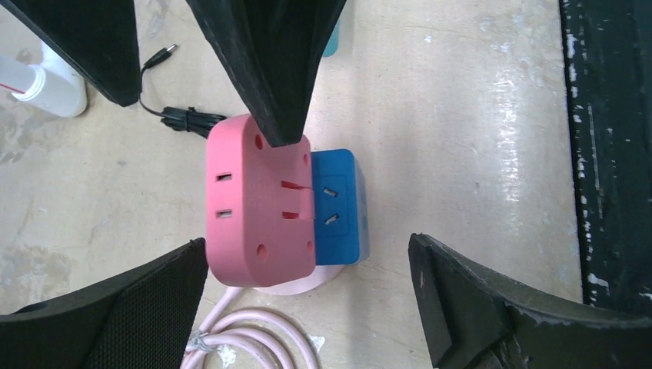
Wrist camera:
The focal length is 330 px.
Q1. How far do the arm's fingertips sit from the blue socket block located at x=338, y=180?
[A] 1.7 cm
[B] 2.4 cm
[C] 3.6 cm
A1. C

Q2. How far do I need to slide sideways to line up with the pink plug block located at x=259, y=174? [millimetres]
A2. Left 18 mm

